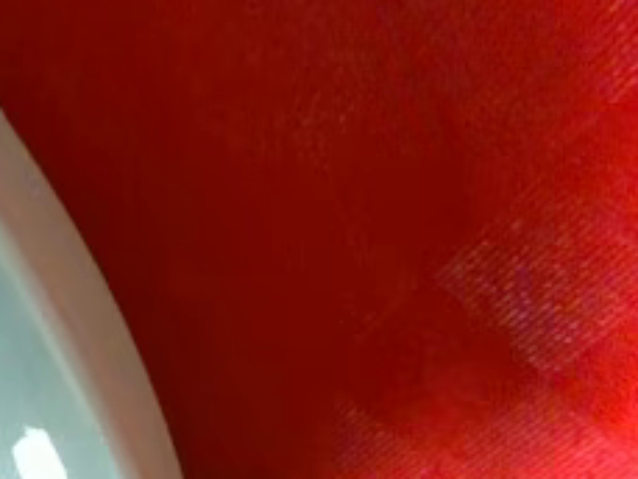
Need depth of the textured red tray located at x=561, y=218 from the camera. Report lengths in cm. 7.2 centimeters
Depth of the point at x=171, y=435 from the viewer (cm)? 8.7 centimeters
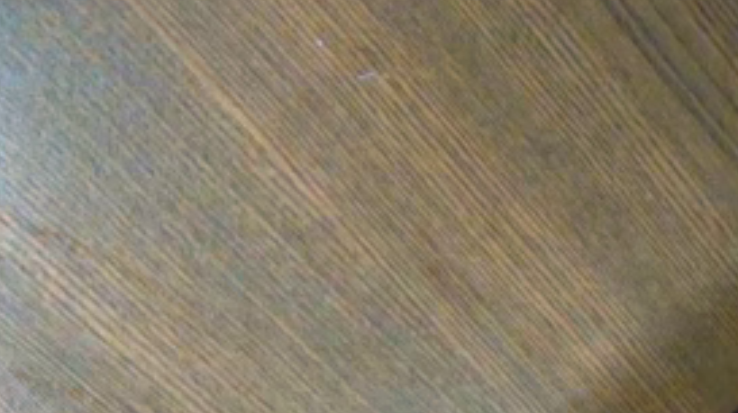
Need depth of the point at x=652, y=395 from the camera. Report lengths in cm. 27.9 centimeters
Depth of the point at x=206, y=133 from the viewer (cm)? 27.9 centimeters
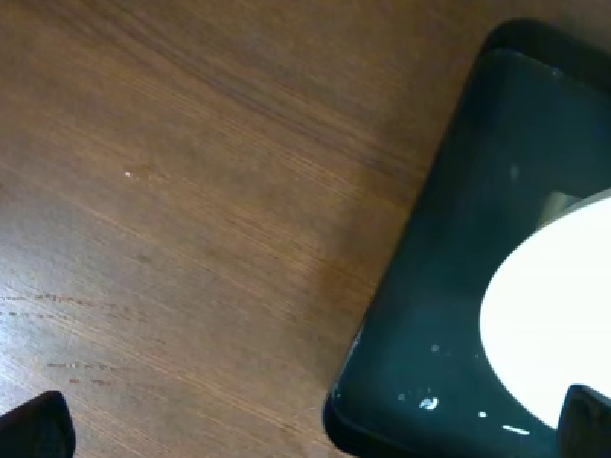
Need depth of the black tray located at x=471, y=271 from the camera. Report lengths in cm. 31.4 centimeters
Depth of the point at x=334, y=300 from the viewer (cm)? 32.1 centimeters
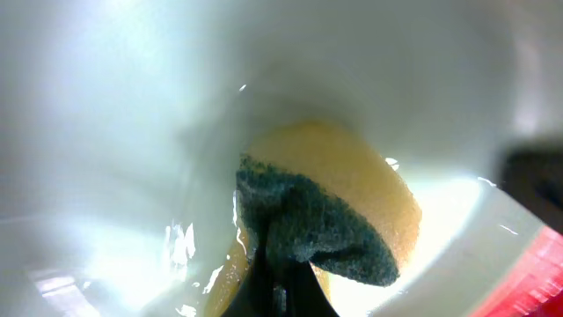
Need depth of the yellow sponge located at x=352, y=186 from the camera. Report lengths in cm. 9.6 centimeters
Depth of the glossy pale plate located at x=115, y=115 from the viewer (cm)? 7.3 centimeters
